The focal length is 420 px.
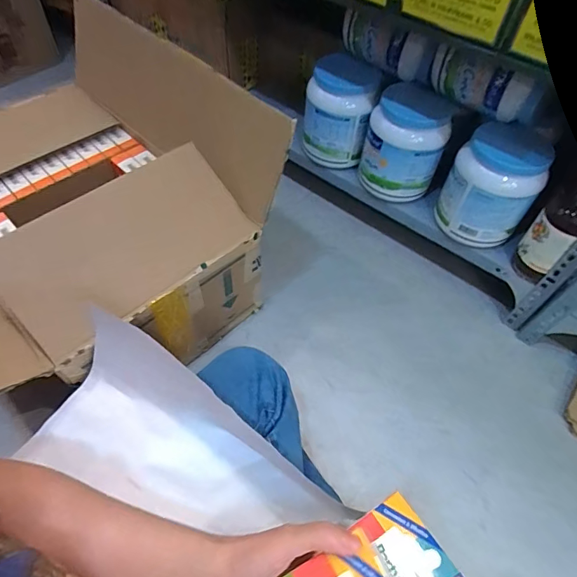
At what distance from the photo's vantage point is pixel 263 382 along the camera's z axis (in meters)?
0.537

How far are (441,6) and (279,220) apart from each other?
0.537 meters

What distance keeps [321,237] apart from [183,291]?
1.368 feet

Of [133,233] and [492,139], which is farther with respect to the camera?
[492,139]

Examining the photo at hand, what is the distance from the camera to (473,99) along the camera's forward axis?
666mm

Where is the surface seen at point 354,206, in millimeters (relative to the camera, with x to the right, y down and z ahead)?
(150, -185, 940)

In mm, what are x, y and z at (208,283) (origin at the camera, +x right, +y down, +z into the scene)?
(-117, -8, 609)

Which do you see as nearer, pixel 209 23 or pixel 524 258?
pixel 524 258

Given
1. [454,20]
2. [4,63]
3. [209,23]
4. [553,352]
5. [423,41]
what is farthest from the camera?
[4,63]

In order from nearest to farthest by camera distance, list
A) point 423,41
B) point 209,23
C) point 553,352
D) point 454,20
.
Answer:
point 454,20
point 423,41
point 553,352
point 209,23

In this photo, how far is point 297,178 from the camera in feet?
3.298

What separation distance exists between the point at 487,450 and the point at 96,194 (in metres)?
0.696

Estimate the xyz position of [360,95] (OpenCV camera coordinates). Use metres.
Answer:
(0.132, -0.352, 0.761)

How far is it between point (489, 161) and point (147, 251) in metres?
0.559

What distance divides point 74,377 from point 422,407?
530 millimetres

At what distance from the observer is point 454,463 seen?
25.80 inches

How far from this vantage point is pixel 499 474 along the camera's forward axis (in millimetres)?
648

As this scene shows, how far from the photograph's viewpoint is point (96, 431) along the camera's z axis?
500mm

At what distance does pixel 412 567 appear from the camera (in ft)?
1.021

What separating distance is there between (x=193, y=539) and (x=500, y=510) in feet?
1.681

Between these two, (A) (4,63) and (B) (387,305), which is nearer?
(B) (387,305)

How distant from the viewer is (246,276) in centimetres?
68.4

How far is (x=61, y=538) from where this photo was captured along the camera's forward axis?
11.84 inches
